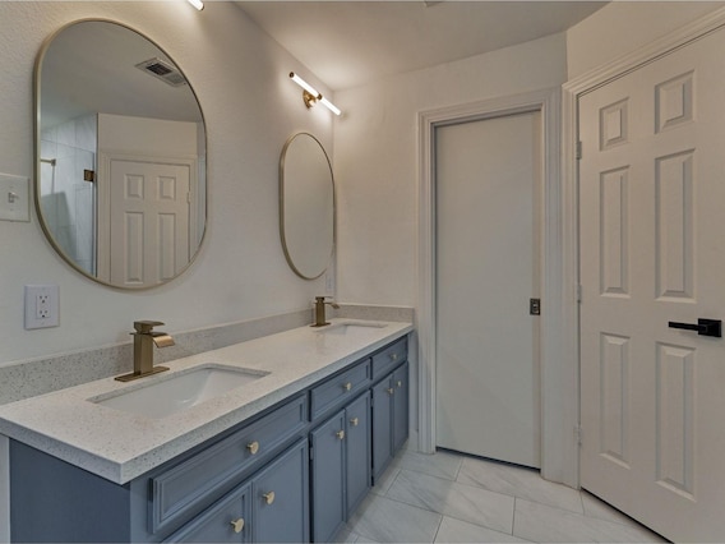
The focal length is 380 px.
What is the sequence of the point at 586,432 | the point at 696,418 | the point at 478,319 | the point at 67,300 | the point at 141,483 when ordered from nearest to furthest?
the point at 141,483 → the point at 67,300 → the point at 696,418 → the point at 586,432 → the point at 478,319

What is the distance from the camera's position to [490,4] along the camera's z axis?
188 cm

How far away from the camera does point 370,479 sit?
1871 millimetres

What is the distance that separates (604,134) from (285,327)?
76.8 inches

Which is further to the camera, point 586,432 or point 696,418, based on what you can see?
point 586,432

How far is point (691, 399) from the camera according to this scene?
1.64m

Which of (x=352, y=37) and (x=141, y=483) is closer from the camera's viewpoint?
(x=141, y=483)

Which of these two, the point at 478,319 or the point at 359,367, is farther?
the point at 478,319

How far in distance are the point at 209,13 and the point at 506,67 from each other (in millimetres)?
1653

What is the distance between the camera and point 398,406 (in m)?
2.28

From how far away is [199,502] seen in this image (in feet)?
2.94

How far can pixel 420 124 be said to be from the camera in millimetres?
2467

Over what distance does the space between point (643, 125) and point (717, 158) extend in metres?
0.35

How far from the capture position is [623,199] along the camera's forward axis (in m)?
1.87

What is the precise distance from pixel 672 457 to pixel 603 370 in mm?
426

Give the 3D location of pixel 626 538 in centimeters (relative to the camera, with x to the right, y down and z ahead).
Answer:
(117, 118, 173)

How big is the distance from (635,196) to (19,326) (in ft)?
7.96

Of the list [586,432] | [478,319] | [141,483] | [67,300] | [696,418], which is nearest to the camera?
[141,483]

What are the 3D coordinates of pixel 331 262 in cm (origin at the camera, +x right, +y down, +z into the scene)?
(-23, -7, 265)

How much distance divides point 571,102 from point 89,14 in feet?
7.25

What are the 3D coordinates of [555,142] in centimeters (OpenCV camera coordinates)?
(107, -72, 215)

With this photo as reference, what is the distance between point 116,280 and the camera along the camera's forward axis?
1267 mm

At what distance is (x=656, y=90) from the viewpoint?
1737 millimetres
